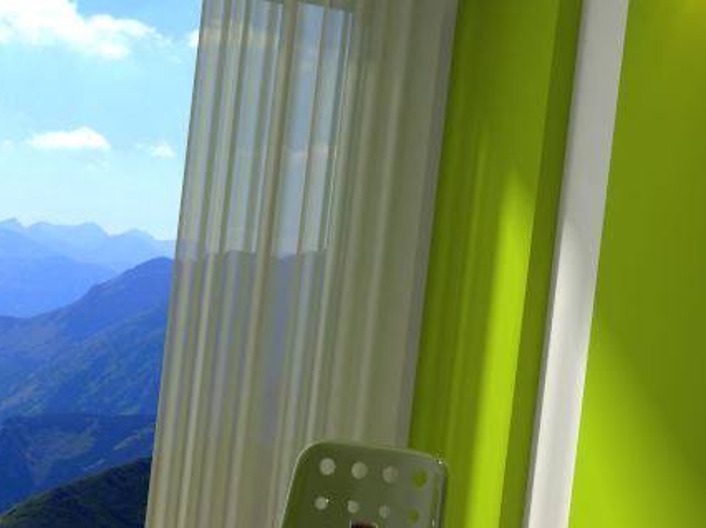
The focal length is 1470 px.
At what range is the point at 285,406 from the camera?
5.98 m

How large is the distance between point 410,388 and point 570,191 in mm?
1280

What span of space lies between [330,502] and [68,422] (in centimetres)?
797

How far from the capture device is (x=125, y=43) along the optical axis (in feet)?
39.1

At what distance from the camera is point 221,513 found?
19.3 feet

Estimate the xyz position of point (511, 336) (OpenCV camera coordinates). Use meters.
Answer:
(0.60, 0.28, 5.55)

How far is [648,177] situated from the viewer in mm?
4813

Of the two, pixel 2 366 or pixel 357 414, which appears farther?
pixel 2 366

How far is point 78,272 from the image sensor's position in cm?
1182

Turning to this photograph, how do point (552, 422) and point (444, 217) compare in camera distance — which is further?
point (444, 217)

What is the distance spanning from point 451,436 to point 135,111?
21.8ft

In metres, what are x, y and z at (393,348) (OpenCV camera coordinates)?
(0.17, 0.35, 6.12)

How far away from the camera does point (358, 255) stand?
238 inches

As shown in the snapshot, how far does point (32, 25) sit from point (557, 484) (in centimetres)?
775

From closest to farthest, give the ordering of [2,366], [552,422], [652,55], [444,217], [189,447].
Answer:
[652,55] → [552,422] → [189,447] → [444,217] → [2,366]

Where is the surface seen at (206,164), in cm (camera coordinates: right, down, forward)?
(-57, -38, 581)

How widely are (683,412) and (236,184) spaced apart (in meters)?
2.20

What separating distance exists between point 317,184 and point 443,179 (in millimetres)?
603

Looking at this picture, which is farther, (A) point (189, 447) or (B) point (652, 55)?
(A) point (189, 447)

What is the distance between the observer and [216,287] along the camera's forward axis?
5.83m

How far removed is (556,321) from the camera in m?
5.46

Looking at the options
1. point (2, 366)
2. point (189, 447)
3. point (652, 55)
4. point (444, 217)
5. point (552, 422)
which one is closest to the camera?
point (652, 55)

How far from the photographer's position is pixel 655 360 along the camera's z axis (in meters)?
4.64
